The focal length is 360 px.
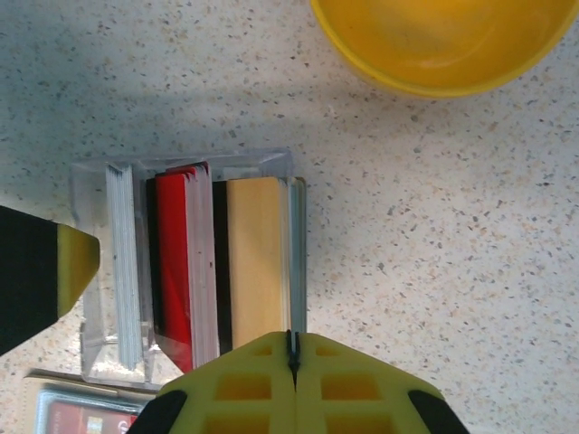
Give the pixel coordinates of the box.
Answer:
(181, 161)

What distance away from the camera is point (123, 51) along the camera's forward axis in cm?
19.5

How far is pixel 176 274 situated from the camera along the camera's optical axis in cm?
14.9

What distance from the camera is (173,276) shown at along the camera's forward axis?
15.2 centimetres

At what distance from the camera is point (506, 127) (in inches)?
7.64

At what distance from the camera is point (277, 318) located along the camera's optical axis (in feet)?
0.451

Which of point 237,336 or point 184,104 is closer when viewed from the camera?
point 237,336

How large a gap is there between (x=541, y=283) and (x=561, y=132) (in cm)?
8.5

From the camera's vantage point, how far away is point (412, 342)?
205 millimetres

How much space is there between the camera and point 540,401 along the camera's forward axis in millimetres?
206

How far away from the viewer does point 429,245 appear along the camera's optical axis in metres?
0.200

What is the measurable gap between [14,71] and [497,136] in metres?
0.272

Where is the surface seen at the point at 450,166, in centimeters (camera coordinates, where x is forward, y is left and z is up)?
(19.6, -8.9, 3.0)

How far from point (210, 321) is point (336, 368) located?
0.267 ft

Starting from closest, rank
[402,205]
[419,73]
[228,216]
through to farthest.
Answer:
[228,216] → [419,73] → [402,205]

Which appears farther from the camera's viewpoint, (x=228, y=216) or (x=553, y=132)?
(x=553, y=132)

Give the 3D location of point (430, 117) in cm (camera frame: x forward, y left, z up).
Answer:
(19.5, -7.7, 5.7)

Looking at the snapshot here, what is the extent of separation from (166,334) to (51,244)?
0.064m
